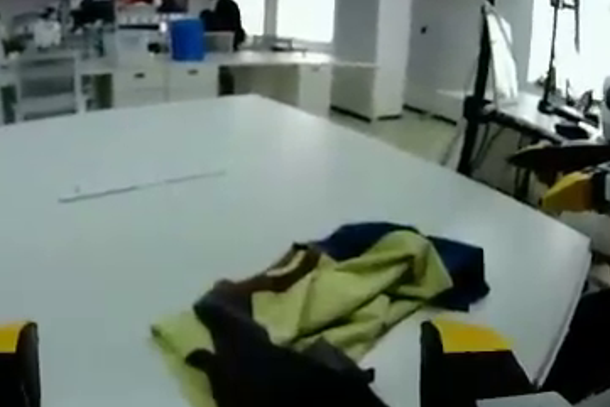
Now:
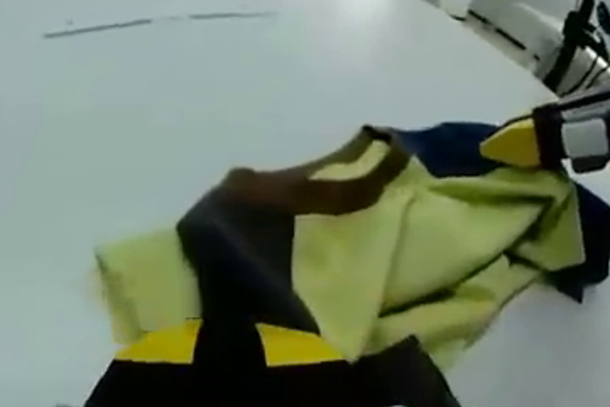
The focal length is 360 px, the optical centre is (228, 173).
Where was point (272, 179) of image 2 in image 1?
[242, 283]
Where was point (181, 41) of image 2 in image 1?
[163, 202]
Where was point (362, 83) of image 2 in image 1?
[289, 214]
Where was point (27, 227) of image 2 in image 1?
[99, 323]
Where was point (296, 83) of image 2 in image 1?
[245, 223]
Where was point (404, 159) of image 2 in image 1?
[317, 257]
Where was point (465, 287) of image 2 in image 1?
[356, 315]
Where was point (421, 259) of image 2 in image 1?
[324, 305]
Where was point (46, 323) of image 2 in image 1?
[126, 368]
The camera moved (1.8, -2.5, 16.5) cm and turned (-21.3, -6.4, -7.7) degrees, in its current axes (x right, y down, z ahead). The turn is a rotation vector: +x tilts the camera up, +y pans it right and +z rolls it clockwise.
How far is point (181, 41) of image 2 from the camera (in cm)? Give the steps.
In image 1: (163, 202)
Lens distortion: too large to triangulate
Estimated depth: about 35.6 cm
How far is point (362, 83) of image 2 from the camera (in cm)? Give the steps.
In image 1: (289, 214)
Lens distortion: too large to triangulate
Estimated depth: about 32.3 cm
